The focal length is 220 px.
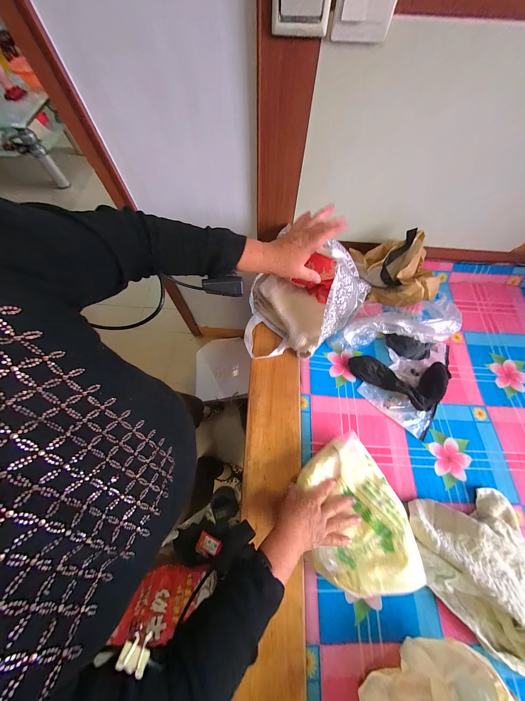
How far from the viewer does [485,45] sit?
0.353 meters

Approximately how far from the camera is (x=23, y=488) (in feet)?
0.495

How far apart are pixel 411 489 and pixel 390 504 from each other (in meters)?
0.146

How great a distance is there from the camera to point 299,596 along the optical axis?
17.32 inches

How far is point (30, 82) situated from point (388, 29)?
8.222 ft

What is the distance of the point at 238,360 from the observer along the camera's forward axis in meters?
1.333

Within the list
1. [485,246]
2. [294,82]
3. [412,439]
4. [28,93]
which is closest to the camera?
[294,82]

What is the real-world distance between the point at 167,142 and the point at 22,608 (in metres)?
0.808

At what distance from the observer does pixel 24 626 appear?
13.4cm

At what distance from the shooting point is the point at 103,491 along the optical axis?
199mm

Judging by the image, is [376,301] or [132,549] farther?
[376,301]

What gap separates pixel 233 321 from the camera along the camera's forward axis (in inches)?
49.83

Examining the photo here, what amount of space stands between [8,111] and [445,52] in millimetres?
2687

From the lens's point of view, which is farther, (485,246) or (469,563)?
(485,246)

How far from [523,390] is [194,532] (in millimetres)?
1362

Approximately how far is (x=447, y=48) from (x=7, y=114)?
8.787 feet

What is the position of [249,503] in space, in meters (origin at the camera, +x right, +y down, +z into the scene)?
(-0.027, 0.325, 0.478)

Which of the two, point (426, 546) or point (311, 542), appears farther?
point (426, 546)

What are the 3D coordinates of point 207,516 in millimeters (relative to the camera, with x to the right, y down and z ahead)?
(-267, 803, 1089)

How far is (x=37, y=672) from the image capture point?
0.133 meters

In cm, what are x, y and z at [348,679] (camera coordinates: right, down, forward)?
(15.5, 59.3, 40.5)

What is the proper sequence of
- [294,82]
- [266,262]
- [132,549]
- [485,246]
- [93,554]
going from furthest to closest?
1. [485,246]
2. [294,82]
3. [266,262]
4. [132,549]
5. [93,554]

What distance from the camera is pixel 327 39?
358 millimetres
